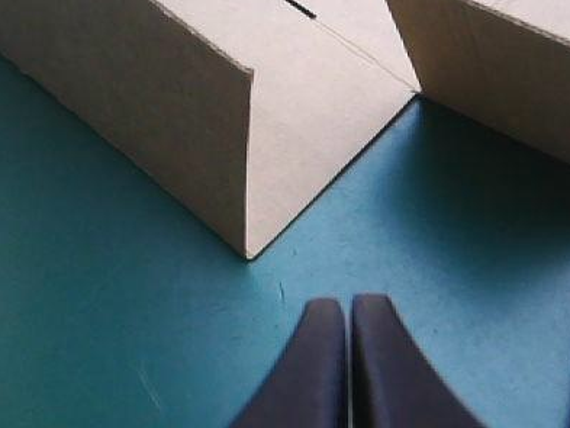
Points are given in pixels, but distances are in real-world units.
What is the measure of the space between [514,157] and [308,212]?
3.45 inches

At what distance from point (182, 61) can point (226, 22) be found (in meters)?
0.118

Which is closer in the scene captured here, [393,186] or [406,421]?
[406,421]

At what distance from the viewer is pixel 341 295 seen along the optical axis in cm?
26.6

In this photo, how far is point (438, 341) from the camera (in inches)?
10.10

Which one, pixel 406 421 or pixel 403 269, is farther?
pixel 403 269

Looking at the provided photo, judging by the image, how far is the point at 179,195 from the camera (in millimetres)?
281

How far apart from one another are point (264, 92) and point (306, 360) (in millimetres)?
221

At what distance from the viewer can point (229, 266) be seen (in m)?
0.272

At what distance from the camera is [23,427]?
25.2cm

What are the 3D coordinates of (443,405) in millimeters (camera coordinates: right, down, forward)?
(18, 22, 83)

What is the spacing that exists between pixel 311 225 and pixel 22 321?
0.354 feet

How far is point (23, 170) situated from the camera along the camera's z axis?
29.3 centimetres

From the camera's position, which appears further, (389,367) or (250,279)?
(250,279)

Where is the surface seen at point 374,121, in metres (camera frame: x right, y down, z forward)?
(0.038, -0.039, 0.296)

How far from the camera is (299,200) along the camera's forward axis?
0.282 metres

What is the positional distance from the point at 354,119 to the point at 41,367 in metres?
0.149

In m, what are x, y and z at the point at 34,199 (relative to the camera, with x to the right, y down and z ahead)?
(-0.096, -0.006, 0.287)

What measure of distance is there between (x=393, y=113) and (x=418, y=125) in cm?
1.2

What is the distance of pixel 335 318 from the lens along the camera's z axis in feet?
0.354

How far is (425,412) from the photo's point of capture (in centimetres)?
8.2
